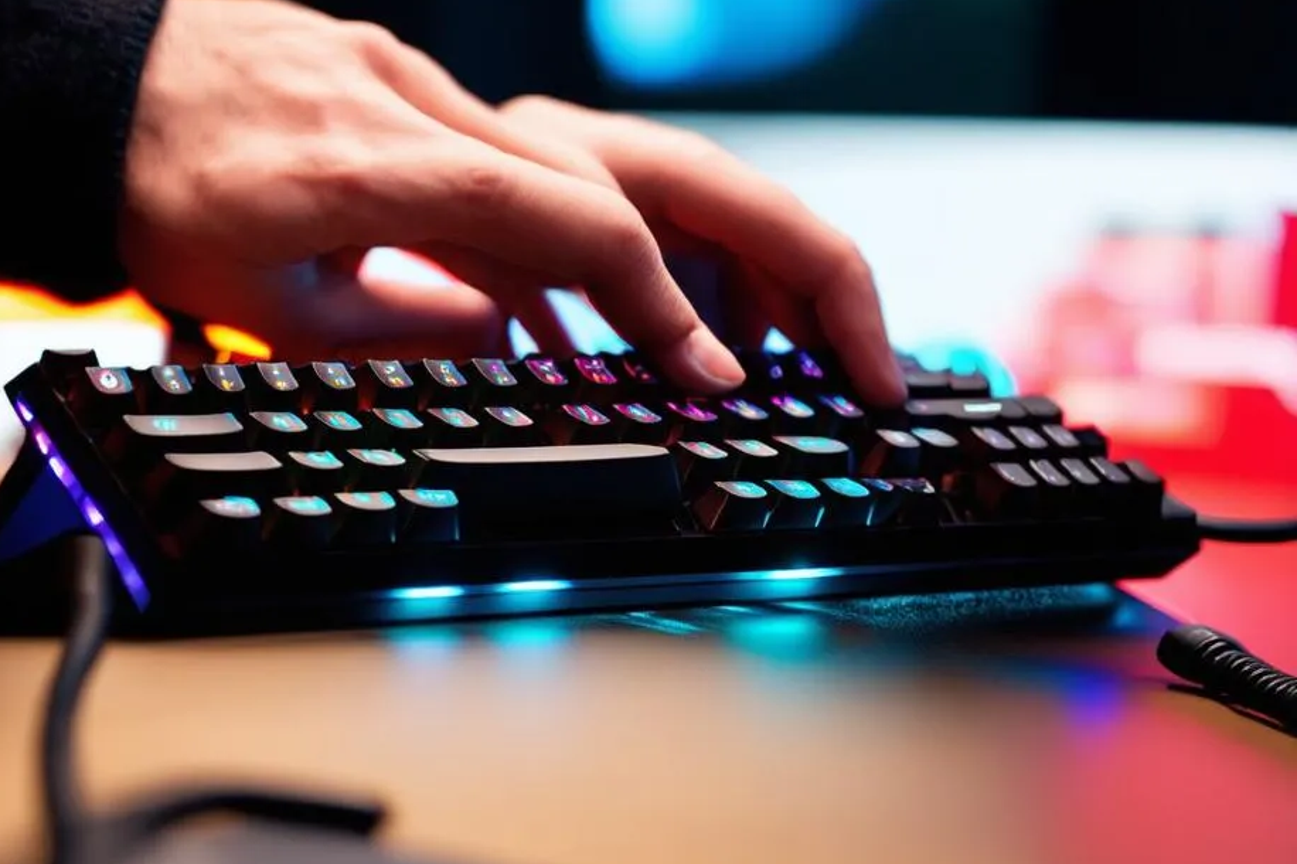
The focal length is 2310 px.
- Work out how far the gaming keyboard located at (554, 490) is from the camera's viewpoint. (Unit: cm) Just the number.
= 78.3
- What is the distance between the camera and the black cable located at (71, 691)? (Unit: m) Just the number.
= 0.588
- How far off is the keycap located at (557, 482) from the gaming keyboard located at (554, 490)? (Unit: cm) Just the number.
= 0.3
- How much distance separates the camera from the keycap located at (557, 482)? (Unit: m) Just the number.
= 0.783
